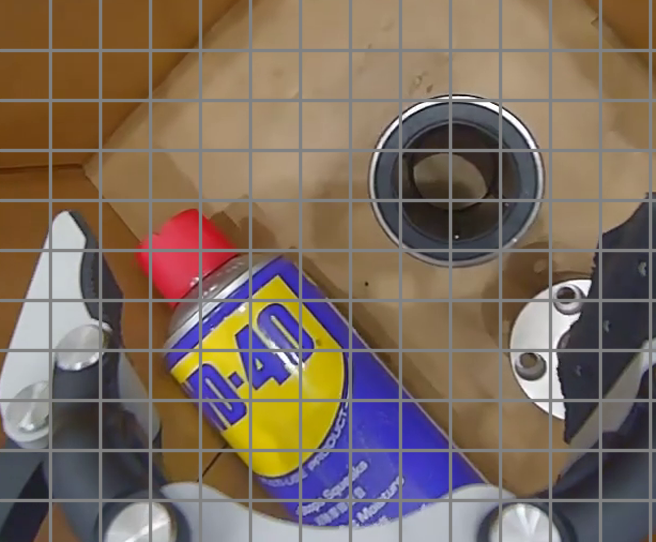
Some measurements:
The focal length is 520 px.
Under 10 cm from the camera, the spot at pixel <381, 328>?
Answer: Nope.
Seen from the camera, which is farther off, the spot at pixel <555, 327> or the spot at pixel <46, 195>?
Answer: spot at pixel <46, 195>
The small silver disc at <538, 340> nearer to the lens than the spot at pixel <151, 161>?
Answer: Yep.
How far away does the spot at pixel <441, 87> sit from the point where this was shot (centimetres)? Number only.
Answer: 20.5
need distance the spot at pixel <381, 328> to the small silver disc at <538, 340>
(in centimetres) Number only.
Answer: 6.9
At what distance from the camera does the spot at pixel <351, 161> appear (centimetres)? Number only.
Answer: 22.2
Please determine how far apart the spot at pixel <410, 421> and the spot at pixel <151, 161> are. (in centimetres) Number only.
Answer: 16.6
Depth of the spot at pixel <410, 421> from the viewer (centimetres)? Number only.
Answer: 19.5
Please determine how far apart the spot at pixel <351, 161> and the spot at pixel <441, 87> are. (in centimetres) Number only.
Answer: 5.0
